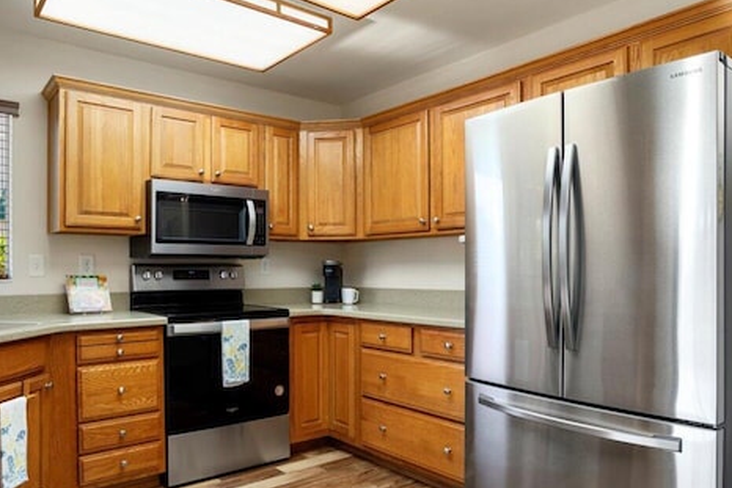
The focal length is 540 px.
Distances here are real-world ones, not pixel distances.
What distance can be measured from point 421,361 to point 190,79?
7.76 feet

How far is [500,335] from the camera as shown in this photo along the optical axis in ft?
7.22

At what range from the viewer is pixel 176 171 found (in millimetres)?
3141

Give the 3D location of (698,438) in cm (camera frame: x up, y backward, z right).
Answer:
(-59, -171, 100)

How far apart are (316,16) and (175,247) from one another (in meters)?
1.52

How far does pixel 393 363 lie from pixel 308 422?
755 mm

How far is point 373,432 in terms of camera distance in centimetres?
308

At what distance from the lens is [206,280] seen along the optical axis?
136 inches

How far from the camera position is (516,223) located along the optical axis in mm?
2184

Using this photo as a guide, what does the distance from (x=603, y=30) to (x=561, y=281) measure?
1.61 m

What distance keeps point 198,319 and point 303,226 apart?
3.67ft

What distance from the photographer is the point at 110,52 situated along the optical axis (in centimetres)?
320

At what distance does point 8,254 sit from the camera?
281cm

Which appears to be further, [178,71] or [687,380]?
[178,71]

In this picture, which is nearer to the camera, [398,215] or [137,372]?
[137,372]

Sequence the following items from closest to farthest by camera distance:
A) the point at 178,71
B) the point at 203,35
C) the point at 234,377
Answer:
the point at 203,35 < the point at 234,377 < the point at 178,71

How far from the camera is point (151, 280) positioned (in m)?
3.23

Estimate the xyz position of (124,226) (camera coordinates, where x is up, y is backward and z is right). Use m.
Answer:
(0.10, -2.94, -1.36)

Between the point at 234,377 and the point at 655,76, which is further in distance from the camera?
the point at 234,377

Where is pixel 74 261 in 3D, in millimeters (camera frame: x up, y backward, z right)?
(-100, -3021, -1707)

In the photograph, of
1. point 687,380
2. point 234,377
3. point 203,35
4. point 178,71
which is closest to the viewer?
point 687,380

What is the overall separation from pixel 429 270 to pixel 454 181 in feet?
2.43

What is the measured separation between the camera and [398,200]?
3424 millimetres
